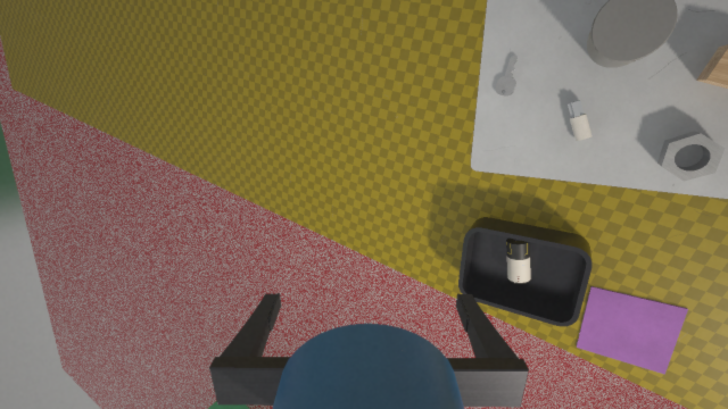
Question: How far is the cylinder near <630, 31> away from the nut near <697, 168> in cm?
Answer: 15.5

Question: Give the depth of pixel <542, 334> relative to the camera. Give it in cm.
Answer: 45.2

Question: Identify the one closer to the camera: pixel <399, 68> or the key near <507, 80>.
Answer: key near <507, 80>

